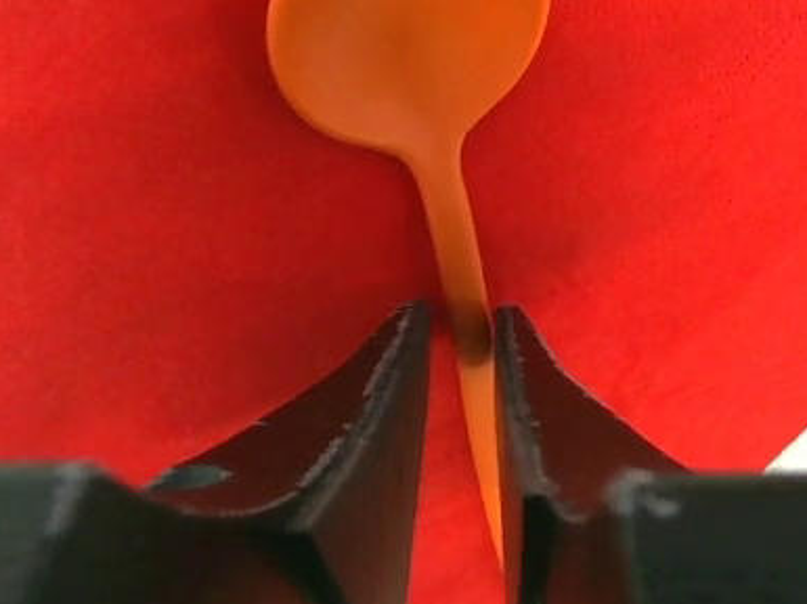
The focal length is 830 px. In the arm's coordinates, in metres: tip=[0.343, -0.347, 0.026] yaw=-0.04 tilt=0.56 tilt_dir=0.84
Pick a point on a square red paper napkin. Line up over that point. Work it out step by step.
Square red paper napkin: pixel (103, 256)
Where the gripper would land: (461, 314)
Offset right in the image ≈ -0.056 m
Offset up in the image ≈ 0.021 m
Image right, in the arm's axes = (cos(yaw), sin(yaw)) = (cos(-0.04), sin(-0.04)) = (0.999, -0.040)
Image up, in the arm's axes = (-sin(yaw), cos(yaw)) = (0.040, 0.999)
Move = offset right × image right + offset up × image up = -0.056 × (0.999, -0.040) + 0.021 × (0.040, 0.999) = (-0.055, 0.023) m
New position = tip + move = (0.343, -0.347) + (-0.055, 0.023) = (0.288, -0.324) m
Length of the move = √((-0.055)² + 0.023²) = 0.060 m
Lined up before moving (within 0.02 m)? 0.060 ≥ 0.02, so no
